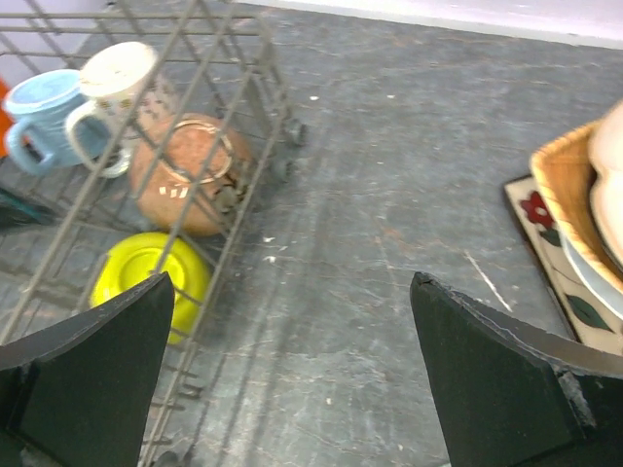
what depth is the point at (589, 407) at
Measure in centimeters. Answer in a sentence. The photo places the point at (589, 407) at a depth of 6.2 cm.
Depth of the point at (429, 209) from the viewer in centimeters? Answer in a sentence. The camera sees the point at (429, 209) at a depth of 45.0 cm.
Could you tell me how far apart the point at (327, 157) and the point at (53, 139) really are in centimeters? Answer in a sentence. The distance separating the point at (327, 157) and the point at (53, 139) is roughly 32.6 cm.
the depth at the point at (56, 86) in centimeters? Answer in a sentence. In this image, the depth of the point at (56, 86) is roughly 49.2 cm.
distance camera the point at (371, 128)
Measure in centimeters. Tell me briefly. The depth of the point at (371, 128) is 50.9 cm.
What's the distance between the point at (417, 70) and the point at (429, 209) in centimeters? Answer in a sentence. A straight line from the point at (417, 70) to the point at (429, 209) would be 19.6 cm long.
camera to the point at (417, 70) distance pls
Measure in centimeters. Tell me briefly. The point at (417, 70) is at a depth of 53.0 cm.
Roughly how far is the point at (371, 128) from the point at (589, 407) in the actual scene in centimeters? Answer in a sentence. Going straight from the point at (371, 128) to the point at (589, 407) covers 47.3 cm.
